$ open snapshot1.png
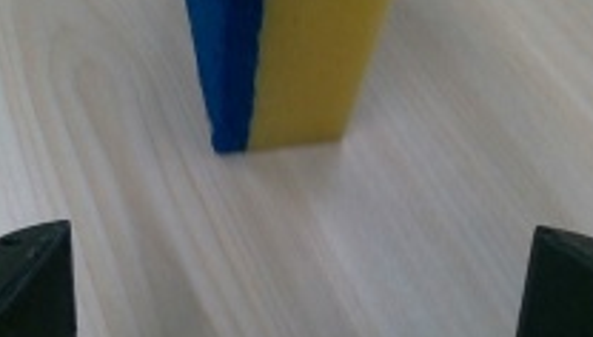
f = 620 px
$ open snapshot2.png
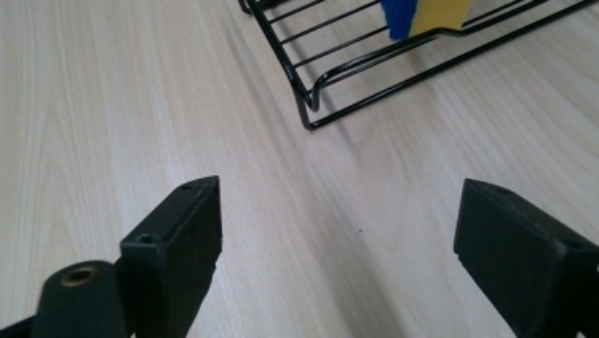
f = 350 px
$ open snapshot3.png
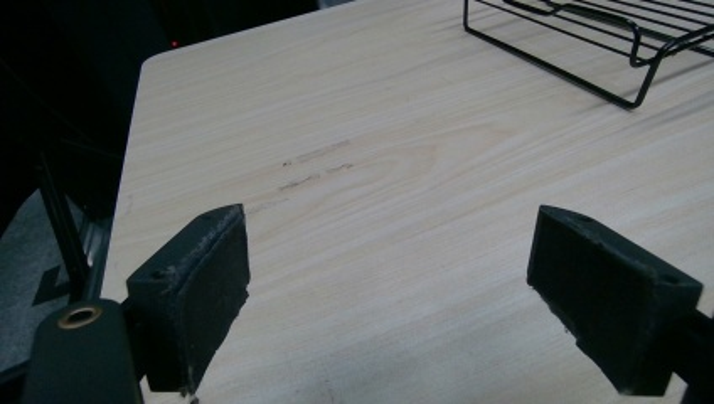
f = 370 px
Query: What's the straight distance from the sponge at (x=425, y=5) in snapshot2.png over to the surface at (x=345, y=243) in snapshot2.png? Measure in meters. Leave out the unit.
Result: 0.115
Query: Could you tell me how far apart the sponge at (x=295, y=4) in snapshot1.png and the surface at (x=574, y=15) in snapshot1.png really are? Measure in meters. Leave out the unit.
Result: 0.112
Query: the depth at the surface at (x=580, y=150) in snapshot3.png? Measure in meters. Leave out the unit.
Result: 0.229
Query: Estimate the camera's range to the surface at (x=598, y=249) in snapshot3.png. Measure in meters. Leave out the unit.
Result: 0.078
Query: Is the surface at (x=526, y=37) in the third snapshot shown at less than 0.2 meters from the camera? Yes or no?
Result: no
